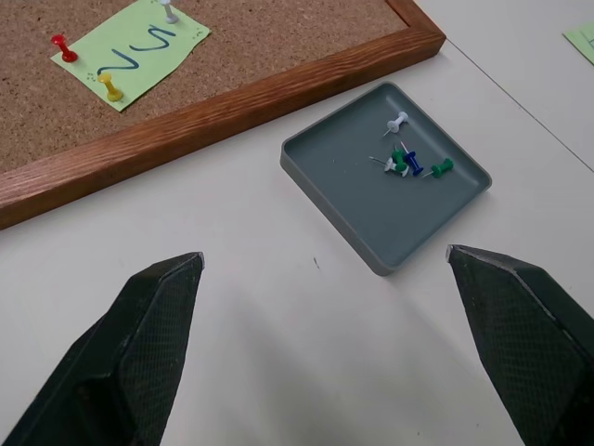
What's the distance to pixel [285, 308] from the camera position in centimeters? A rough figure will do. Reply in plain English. In this image, the depth of pixel [285, 308] is roughly 17 cm.
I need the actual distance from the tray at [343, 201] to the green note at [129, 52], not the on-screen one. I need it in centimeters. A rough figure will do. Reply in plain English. The vector from the tray at [343, 201] to the green note at [129, 52] has a length of 15 cm.
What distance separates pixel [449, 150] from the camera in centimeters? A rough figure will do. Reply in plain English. The picture puts pixel [449, 150] at a depth of 22 cm.
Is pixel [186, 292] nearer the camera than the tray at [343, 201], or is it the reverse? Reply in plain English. In the depth comparison of pixel [186, 292] and the tray at [343, 201], the closer one is pixel [186, 292].
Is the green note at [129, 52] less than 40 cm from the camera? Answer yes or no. Yes
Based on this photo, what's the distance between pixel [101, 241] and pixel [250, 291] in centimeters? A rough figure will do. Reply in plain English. The actual distance between pixel [101, 241] and pixel [250, 291] is close to 7 cm.
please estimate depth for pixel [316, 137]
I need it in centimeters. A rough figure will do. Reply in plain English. The scene depth at pixel [316, 137] is 21 cm.
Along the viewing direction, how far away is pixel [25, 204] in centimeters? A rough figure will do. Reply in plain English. Pixel [25, 204] is at a depth of 16 cm.
